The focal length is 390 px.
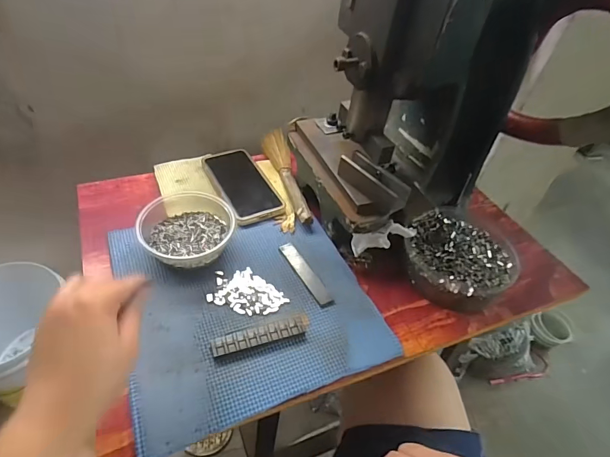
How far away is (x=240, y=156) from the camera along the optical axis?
24.37 inches

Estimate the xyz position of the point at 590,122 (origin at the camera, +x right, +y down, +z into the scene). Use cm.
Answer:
(33.1, -12.3, 48.0)

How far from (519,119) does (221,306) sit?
45.9 cm

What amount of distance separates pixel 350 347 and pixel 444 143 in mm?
291

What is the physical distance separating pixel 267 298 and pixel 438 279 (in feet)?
0.671

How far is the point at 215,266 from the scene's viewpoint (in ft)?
1.544

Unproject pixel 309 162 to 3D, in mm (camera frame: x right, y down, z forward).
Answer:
(6, -92, 542)

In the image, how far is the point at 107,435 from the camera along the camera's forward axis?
0.339m

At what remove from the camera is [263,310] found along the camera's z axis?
1.435 ft

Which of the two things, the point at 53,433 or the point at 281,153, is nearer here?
the point at 53,433

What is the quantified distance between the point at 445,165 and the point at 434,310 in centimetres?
20.4

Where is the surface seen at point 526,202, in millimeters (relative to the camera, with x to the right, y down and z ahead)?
(525, -61, 973)

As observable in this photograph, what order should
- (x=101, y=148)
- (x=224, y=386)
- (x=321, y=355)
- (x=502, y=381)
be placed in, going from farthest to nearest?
(x=502, y=381), (x=101, y=148), (x=321, y=355), (x=224, y=386)

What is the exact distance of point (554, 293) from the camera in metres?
0.525

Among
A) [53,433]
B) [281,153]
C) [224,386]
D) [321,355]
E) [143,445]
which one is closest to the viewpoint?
[53,433]

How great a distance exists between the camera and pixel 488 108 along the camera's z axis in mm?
518

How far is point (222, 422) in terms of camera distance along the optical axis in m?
0.353

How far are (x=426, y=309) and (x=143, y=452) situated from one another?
1.117 ft

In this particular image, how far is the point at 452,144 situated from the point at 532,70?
1.095 feet

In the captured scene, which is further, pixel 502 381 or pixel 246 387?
pixel 502 381

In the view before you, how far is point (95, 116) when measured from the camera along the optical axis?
683 mm

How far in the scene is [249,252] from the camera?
494mm
